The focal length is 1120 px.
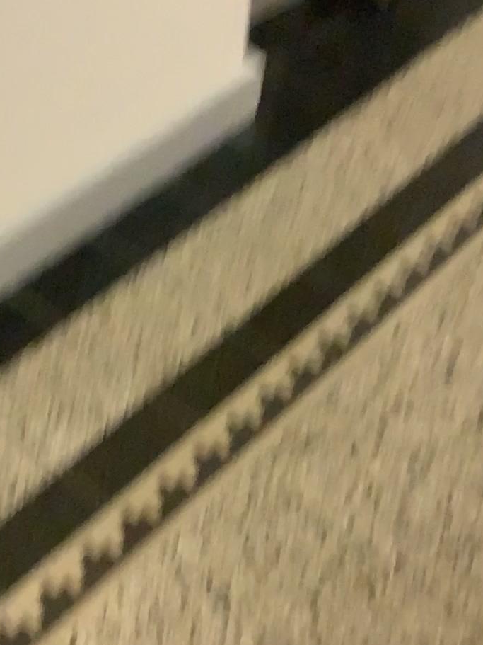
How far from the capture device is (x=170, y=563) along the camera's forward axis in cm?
160

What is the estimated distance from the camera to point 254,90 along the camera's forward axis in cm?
216

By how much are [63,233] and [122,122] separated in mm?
216

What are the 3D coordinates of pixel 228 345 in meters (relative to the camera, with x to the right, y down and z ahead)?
(-0.02, 0.04, 1.93)

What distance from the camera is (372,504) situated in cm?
168

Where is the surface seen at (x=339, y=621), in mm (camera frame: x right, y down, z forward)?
(135, 410, 1541)

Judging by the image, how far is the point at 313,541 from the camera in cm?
163

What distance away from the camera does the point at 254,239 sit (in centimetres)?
214

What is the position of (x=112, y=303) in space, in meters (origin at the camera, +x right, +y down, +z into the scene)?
(-0.22, -0.03, 1.94)

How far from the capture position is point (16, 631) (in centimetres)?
146

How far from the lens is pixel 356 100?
2.15 m

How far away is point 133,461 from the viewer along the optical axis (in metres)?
1.75

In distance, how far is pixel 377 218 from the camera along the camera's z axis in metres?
2.03
